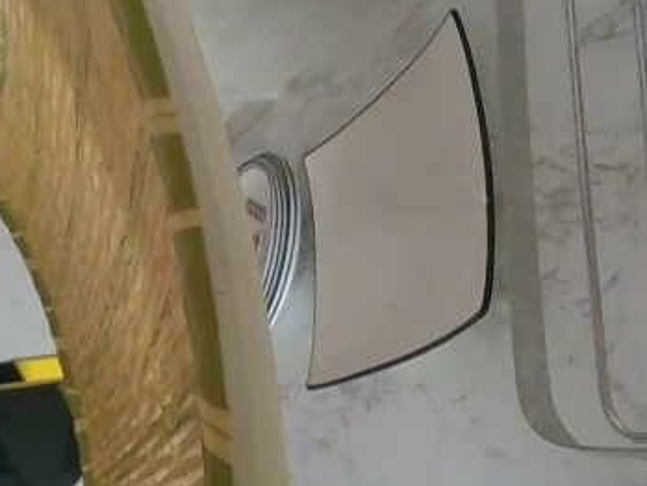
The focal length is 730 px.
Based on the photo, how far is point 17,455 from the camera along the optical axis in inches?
11.34

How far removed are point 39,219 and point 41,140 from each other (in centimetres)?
3.9

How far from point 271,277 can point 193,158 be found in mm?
586

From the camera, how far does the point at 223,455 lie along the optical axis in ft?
0.23

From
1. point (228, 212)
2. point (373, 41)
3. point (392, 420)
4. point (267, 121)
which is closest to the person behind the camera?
point (228, 212)

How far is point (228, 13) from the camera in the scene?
679 millimetres

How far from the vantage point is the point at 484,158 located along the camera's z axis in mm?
453

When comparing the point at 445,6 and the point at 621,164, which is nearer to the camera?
the point at 621,164

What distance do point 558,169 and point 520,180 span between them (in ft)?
0.10

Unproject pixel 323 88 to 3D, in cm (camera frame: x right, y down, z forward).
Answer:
(-0.1, -14.9, 71.6)

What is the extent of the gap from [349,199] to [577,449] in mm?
289

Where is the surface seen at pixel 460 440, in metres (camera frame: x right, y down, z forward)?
(0.082, 0.119, 0.445)

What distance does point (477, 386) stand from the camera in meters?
0.44

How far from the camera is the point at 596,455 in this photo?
1.180 feet

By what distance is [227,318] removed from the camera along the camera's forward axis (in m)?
0.07

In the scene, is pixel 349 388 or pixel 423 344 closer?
pixel 423 344

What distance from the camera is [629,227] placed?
0.37 metres

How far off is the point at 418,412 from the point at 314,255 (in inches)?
8.15

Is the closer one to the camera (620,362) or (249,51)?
(620,362)

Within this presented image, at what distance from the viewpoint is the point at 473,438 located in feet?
1.43

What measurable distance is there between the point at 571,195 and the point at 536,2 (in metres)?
0.13

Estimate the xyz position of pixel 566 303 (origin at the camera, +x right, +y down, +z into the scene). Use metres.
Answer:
(0.126, 0.032, 0.395)

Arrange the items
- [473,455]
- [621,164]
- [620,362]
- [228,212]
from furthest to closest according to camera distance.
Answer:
[473,455], [621,164], [620,362], [228,212]
